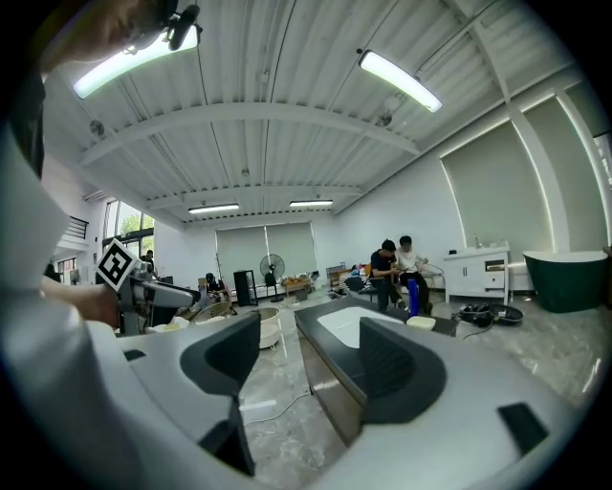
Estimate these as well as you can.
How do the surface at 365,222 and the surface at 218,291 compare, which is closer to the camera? surface at 218,291
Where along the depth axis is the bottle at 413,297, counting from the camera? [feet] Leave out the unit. 1.7
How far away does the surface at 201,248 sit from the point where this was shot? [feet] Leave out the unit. 14.2
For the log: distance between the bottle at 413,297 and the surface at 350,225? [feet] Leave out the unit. 16.0
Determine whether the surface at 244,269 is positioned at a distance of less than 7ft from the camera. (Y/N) N.
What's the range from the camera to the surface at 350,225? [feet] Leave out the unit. 17.0
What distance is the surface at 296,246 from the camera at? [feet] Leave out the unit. 18.0
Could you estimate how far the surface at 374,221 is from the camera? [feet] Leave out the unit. 13.4
